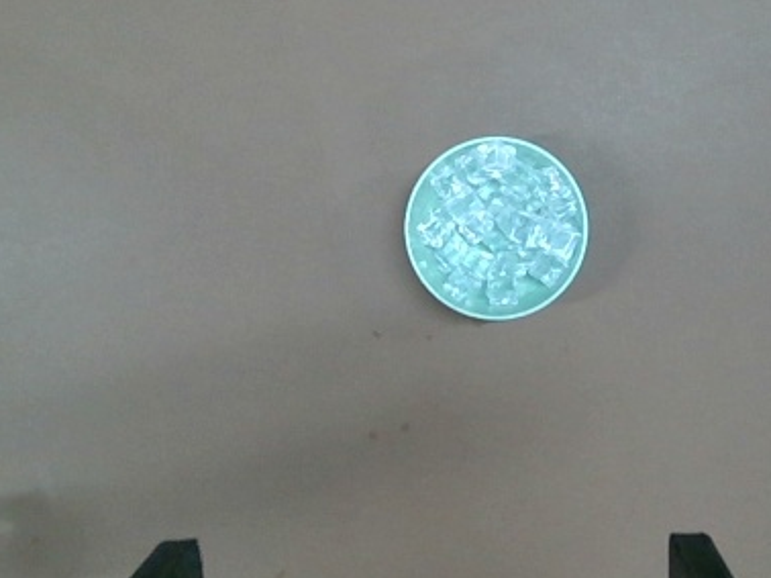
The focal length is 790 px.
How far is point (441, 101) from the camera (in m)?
0.62
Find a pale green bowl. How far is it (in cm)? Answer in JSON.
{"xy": [533, 295], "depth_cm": 59.0}
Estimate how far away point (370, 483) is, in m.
0.66
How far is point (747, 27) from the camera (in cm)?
61.1
